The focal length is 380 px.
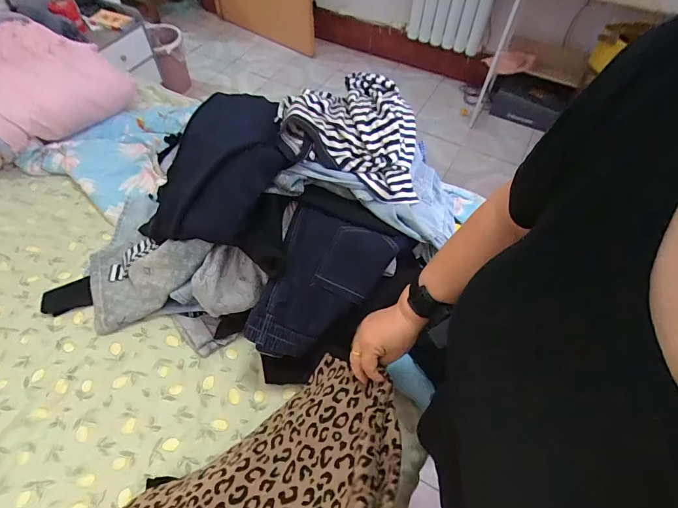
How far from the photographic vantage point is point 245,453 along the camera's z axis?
22.65 inches

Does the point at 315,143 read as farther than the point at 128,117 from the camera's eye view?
No

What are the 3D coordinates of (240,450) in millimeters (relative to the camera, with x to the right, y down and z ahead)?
(-155, 308, 599)

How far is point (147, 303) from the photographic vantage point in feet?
2.54

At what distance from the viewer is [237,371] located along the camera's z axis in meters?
0.73

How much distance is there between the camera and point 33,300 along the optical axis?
0.82m

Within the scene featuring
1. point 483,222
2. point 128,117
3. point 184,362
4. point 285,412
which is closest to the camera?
point 483,222

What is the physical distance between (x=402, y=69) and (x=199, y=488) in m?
2.37

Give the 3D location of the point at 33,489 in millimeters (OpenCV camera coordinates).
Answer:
(-497, 383, 620)

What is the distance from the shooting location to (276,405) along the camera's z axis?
2.293ft

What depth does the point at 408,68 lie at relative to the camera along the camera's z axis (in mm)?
2333

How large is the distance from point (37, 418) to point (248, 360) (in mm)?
375

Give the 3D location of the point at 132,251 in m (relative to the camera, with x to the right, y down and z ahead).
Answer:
(-0.450, -0.005, 0.831)

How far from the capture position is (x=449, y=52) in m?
2.37

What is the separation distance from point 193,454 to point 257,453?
0.16 metres

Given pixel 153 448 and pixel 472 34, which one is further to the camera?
pixel 472 34

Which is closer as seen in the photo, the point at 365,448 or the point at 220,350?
the point at 365,448

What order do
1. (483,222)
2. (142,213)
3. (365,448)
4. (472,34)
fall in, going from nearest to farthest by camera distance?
(483,222)
(365,448)
(142,213)
(472,34)

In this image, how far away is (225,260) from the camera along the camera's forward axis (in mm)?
690

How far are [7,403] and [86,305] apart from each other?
0.689ft

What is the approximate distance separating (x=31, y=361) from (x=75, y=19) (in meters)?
1.52

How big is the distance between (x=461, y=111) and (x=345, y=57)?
83.9 centimetres

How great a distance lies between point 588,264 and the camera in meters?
0.33
